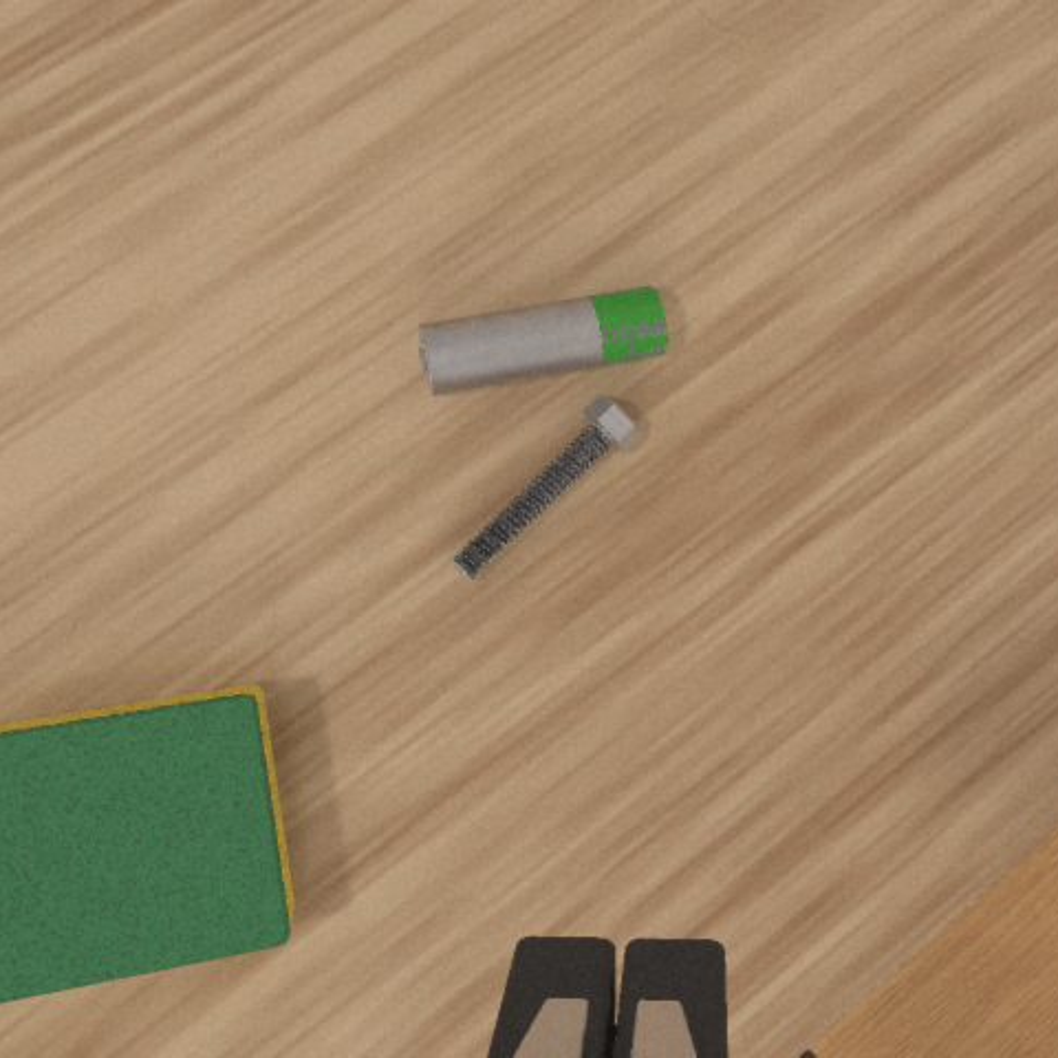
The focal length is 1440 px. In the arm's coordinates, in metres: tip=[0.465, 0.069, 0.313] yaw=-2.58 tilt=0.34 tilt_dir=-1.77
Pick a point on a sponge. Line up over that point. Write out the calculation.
Sponge: at (56, 854)
Spot straight below the gripper: (436, 708)
Offset right in the image ≈ -0.095 m
Offset up in the image ≈ -0.033 m
Image right, in the arm's axes = (cos(yaw), sin(yaw)) = (cos(-2.58), sin(-2.58)) = (-0.846, -0.533)
Image up, in the arm's axes = (-sin(yaw), cos(yaw)) = (0.533, -0.846)
Move = offset right * image right + offset up * image up = -0.095 * (-0.846, -0.533) + (-0.033) * (0.533, -0.846) = (0.063, 0.079) m
Goal = tip + move = (0.465, 0.069) + (0.063, 0.079) = (0.528, 0.148) m
Length of the move = sqrt(0.063^2 + 0.079^2) = 0.101 m
Already lined up (within 0.02 m)? 0.101 >= 0.02, so no
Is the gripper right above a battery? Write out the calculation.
Battery: at (541, 340)
Spot straight below the gripper: (436, 708)
Offset right in the image ≈ 0.026 m
Offset up in the image ≈ 0.107 m
Image right, in the arm's axes = (cos(yaw), sin(yaw)) = (cos(-2.58), sin(-2.58)) = (-0.846, -0.533)
Image up, in the arm's axes = (-sin(yaw), cos(yaw)) = (0.533, -0.846)
Move = offset right * image right + offset up * image up = 0.026 * (-0.846, -0.533) + 0.107 * (0.533, -0.846) = (0.035, -0.104) m
Goal = tip + move = (0.465, 0.069) + (0.035, -0.104) = (0.500, -0.035) m
Length of the move = sqrt(0.035^2 + (-0.104)^2) = 0.110 m
Lined up (within 0.02 m)? 0.110 >= 0.02, so no
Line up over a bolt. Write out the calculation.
Bolt: at (549, 483)
Spot straight below the gripper: (436, 708)
Offset right in the image ≈ 0.031 m
Offset up in the image ≈ 0.066 m
Image right, in the arm's axes = (cos(yaw), sin(yaw)) = (cos(-2.58), sin(-2.58)) = (-0.846, -0.533)
Image up, in the arm's axes = (-sin(yaw), cos(yaw)) = (0.533, -0.846)
Move = offset right * image right + offset up * image up = 0.031 * (-0.846, -0.533) + 0.066 * (0.533, -0.846) = (0.009, -0.072) m
Goal = tip + move = (0.465, 0.069) + (0.009, -0.072) = (0.474, -0.003) m
Length of the move = sqrt(0.009^2 + (-0.072)^2) = 0.073 m
Already lined up (within 0.02 m)? 0.073 >= 0.02, so no
